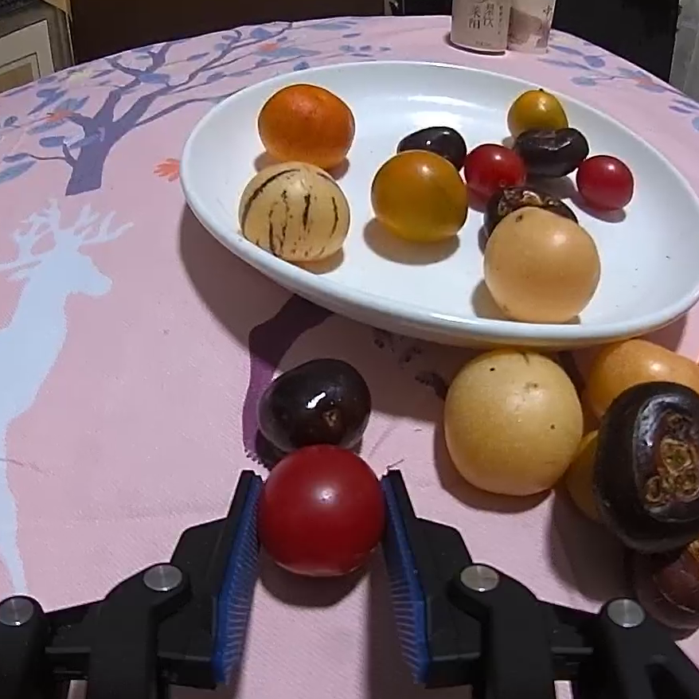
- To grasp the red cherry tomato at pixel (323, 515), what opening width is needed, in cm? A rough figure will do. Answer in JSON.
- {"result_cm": 3}
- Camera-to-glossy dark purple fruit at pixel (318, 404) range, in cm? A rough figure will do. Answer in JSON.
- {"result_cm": 13}
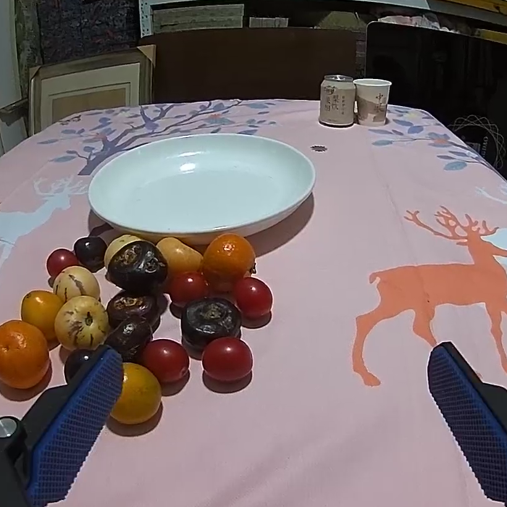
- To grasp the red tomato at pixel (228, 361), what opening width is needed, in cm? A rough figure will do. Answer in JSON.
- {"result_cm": 3}
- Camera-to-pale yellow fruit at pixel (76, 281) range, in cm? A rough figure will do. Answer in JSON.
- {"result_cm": 27}
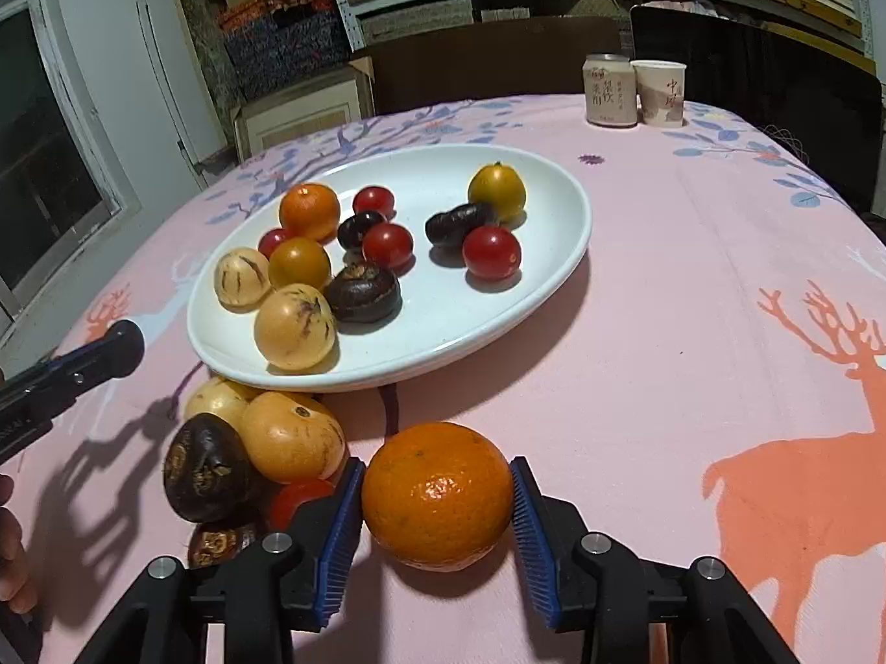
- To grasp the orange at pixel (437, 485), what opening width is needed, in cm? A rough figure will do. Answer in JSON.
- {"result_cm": 4}
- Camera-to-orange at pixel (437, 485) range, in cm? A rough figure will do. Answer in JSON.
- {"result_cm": 10}
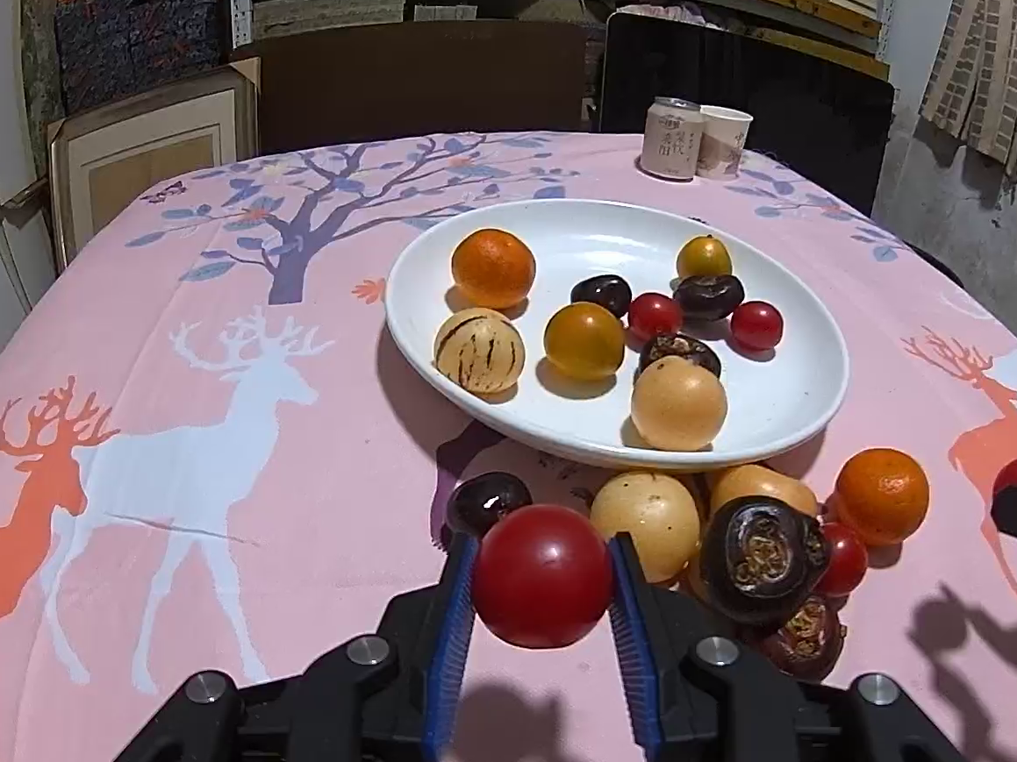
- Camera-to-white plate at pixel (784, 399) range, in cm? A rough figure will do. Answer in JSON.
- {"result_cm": 27}
